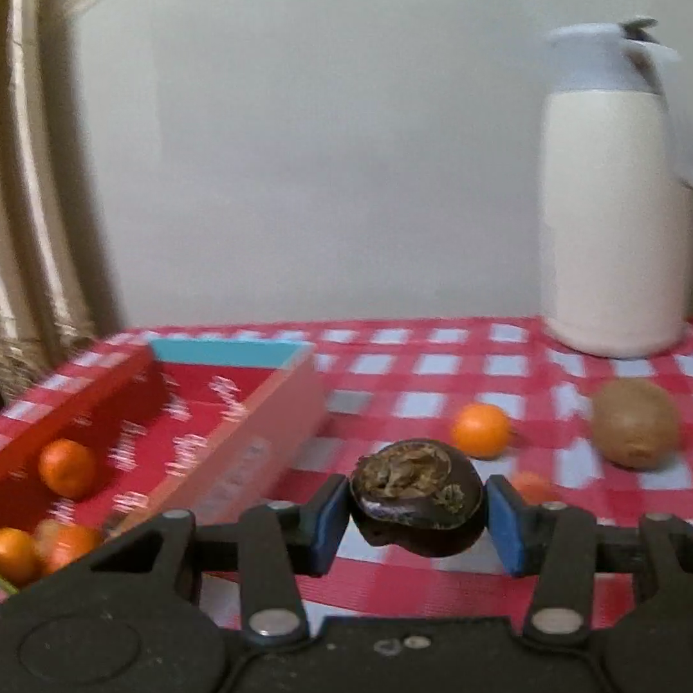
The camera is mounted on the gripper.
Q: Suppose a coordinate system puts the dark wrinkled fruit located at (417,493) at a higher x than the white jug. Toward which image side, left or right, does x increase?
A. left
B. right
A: A. left
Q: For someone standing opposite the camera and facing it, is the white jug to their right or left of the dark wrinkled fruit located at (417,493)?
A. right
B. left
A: B. left
